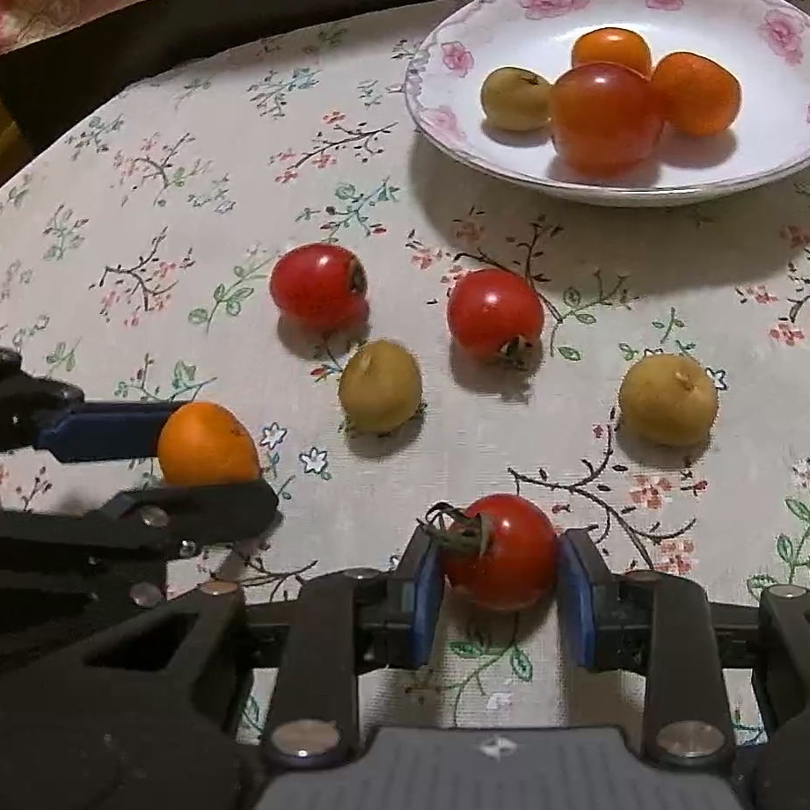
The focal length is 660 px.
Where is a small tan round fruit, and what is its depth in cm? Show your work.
Pixel: (668, 402)
Endpoints: (618, 401), (718, 401)
Size in the image = 718 - 618 = 100 px
True size: about 2.7 cm
Distance from the camera = focal length * true size / size in the image = 660 * 2.7 / 100 = 17.8 cm
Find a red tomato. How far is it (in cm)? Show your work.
Pixel: (492, 307)
Endpoints: (448, 314), (543, 314)
Size in the image = 543 - 448 = 95 px
True size: about 2.8 cm
Distance from the camera = focal length * true size / size in the image = 660 * 2.8 / 95 = 19.5 cm
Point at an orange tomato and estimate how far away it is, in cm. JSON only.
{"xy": [698, 92], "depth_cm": 21.2}
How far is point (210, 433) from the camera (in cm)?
17.4
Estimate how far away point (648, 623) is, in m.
0.097
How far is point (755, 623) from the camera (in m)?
0.087
